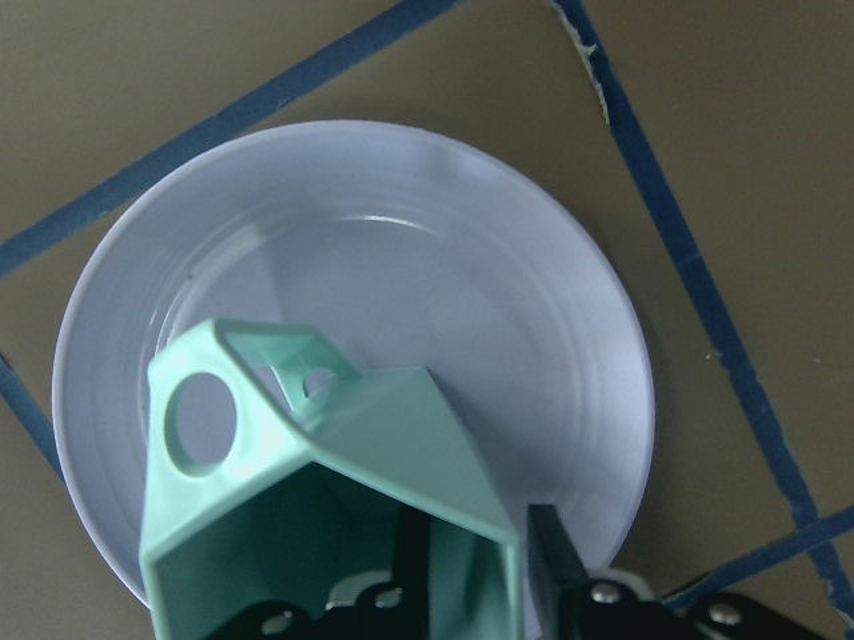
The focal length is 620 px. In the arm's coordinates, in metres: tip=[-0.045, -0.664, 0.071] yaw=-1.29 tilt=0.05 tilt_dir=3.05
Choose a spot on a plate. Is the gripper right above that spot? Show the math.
Plate: pixel (387, 236)
Where the gripper would land: (478, 544)
Gap right in the picture ≈ -0.027 m
Gap up in the picture ≈ 0.079 m
Picture right, in the arm's axes = (cos(yaw), sin(yaw)) = (cos(-1.29), sin(-1.29)) = (0.277, -0.961)
Picture up, in the arm's axes = (-sin(yaw), cos(yaw)) = (0.961, 0.277)
Move = gap right * picture right + gap up * picture up = -0.027 * (0.277, -0.961) + 0.079 * (0.961, 0.277) = (0.068, 0.048) m
New position = tip + move = (-0.045, -0.664) + (0.068, 0.048) = (0.023, -0.616) m
Length of the move = sqrt(0.068^2 + 0.048^2) = 0.083 m
Lined up (within 0.02 m)? 0.083 >= 0.02, so no
